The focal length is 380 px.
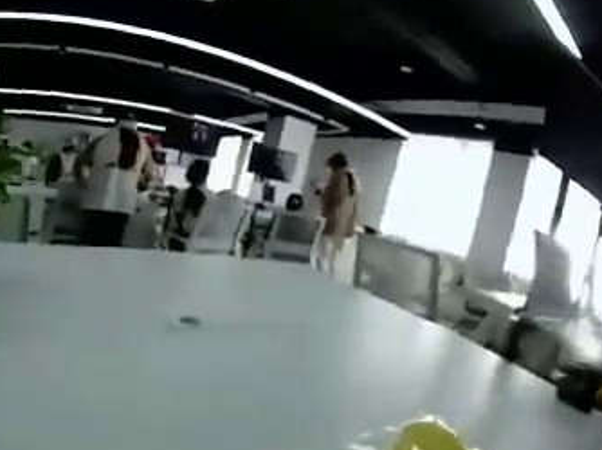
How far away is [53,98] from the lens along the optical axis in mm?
5075

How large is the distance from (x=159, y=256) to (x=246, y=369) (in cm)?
66.5

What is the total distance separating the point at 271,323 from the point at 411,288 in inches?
43.43

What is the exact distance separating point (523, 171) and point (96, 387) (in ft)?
16.336

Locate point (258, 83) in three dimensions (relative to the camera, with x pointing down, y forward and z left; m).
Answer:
(-2.157, 5.461, 0.618)

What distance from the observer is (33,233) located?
2.828 m

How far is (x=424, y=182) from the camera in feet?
17.642

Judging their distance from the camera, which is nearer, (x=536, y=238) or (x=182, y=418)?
(x=182, y=418)

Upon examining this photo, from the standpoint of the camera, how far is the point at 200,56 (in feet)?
15.183

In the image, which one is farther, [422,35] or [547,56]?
[422,35]

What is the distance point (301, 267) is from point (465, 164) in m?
4.312

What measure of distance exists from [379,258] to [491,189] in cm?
365.2

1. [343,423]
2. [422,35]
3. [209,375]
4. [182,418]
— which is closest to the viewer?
[182,418]

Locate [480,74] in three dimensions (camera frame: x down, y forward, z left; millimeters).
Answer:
(-1629, 3394, -1782)

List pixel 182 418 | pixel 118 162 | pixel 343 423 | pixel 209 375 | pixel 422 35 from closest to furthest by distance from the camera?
pixel 182 418
pixel 343 423
pixel 209 375
pixel 118 162
pixel 422 35

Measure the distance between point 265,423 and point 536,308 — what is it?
0.850m

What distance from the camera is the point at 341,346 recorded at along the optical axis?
64.8cm

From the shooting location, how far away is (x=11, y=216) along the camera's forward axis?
2334 millimetres

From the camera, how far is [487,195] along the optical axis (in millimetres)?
4581

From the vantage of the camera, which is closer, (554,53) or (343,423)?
(343,423)

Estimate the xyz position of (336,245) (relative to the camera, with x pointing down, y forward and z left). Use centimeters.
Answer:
(19.4, 359.5, -33.0)

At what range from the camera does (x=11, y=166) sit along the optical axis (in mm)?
504

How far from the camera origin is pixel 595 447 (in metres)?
0.409
